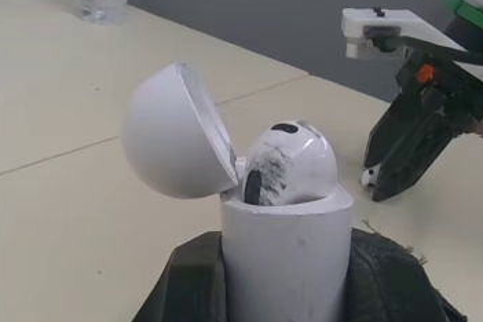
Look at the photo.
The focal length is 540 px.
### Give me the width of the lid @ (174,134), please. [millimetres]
15mm

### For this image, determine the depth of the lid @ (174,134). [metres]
0.079m

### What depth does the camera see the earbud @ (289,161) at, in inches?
3.2in

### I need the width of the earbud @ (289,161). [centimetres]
1.4cm

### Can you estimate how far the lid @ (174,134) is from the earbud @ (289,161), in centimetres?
1.7cm

